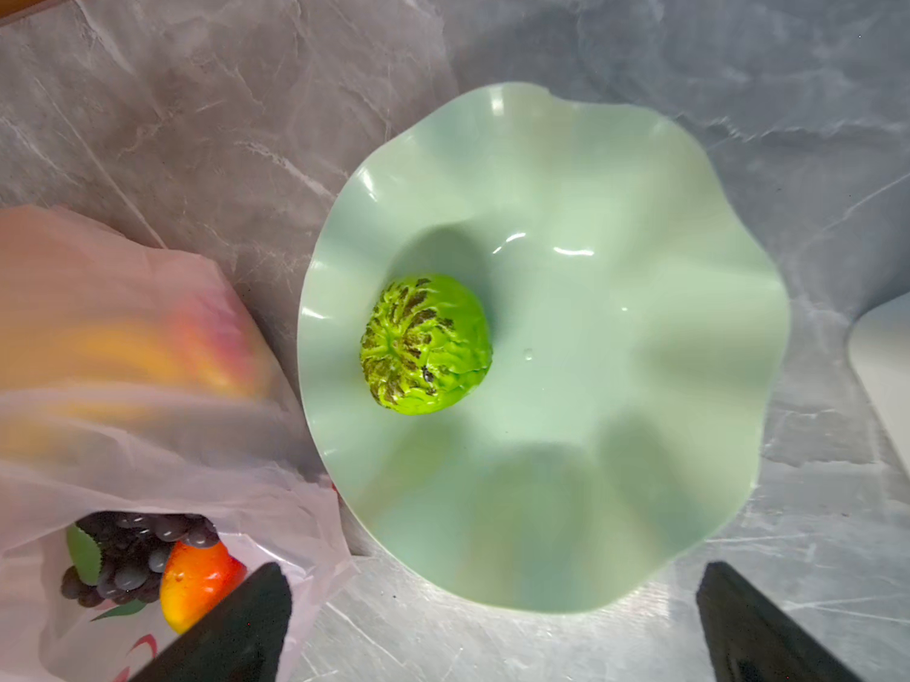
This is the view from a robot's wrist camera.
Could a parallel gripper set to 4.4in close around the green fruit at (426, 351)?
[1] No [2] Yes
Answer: [2] Yes
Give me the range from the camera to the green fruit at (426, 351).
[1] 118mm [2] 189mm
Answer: [2] 189mm
